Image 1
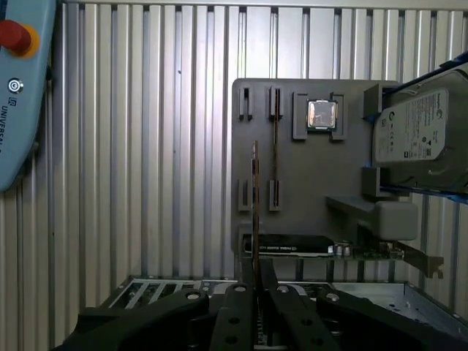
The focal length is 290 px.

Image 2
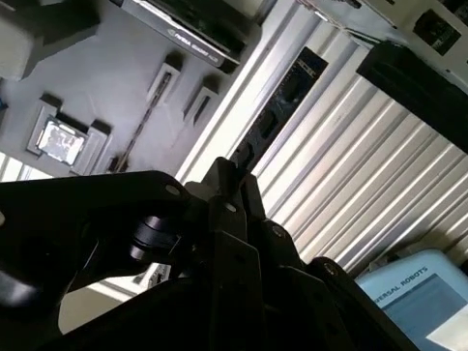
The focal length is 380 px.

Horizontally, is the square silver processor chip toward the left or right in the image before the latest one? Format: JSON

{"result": "right"}

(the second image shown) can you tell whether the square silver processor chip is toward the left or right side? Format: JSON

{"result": "left"}

